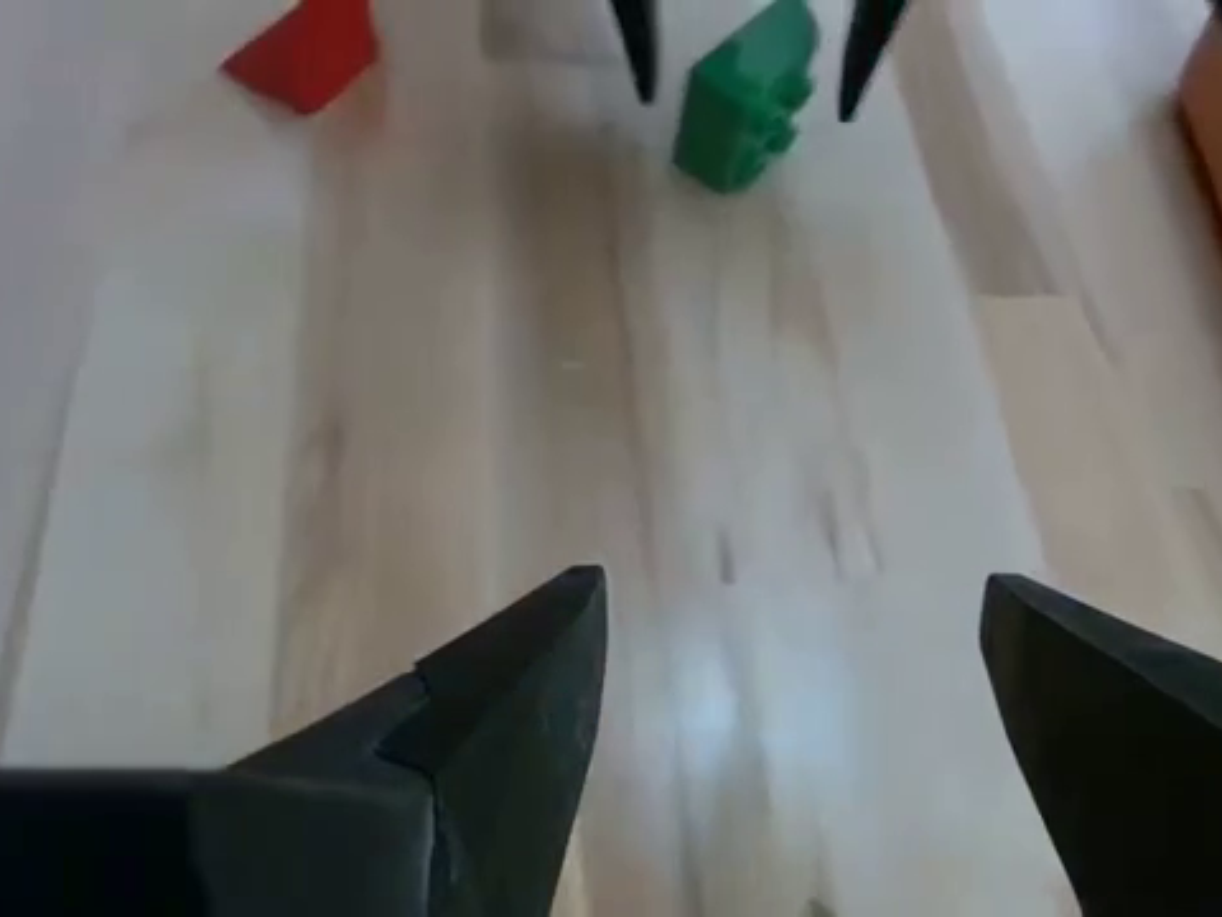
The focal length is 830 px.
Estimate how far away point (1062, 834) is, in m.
0.09
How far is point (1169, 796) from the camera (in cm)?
6.9
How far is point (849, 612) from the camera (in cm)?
18.9
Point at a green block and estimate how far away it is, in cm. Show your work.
Location: (742, 103)
Endpoints: (685, 83), (803, 104)
Size in pixels = √((803 − 685)² + (104 − 83)²) = 120 px
True size ≈ 3.2 cm
Depth = focal length × true size ÷ size in pixels = 830 × 3.2 ÷ 120 = 22.1 cm
